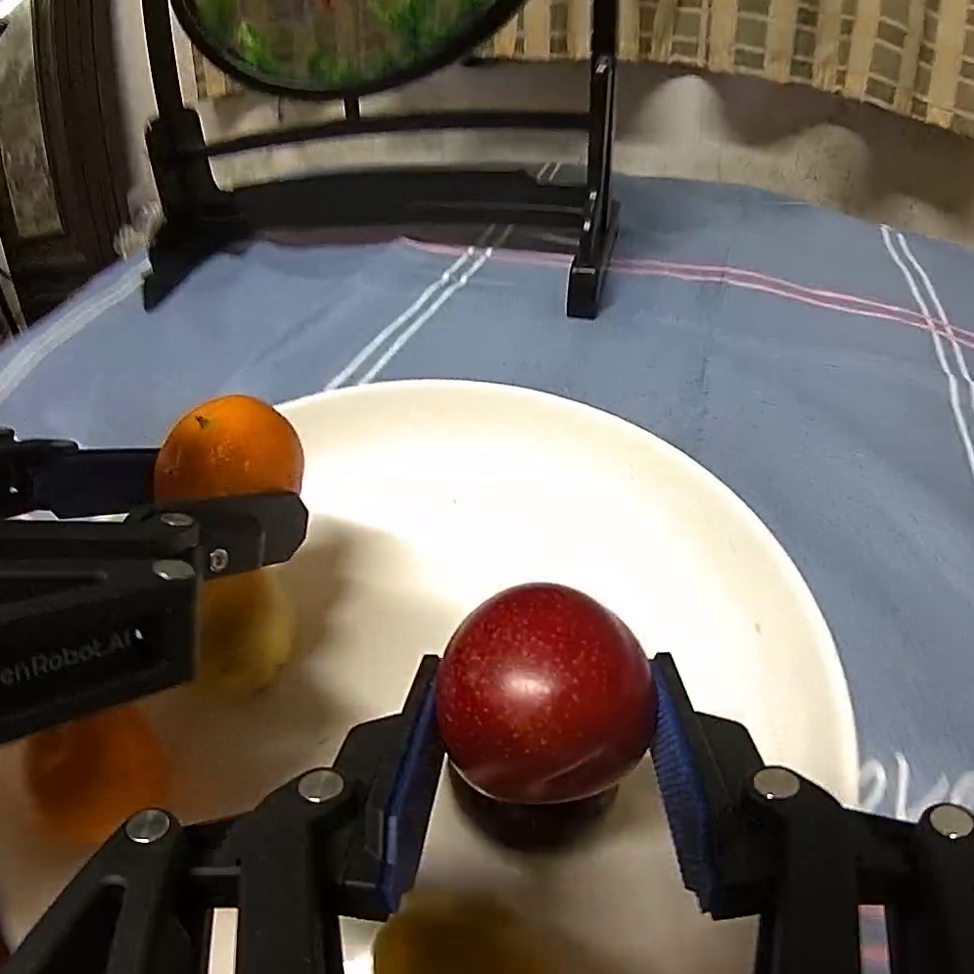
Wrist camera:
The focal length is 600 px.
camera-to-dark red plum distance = 91 mm
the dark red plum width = 37 mm
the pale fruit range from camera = 153 mm
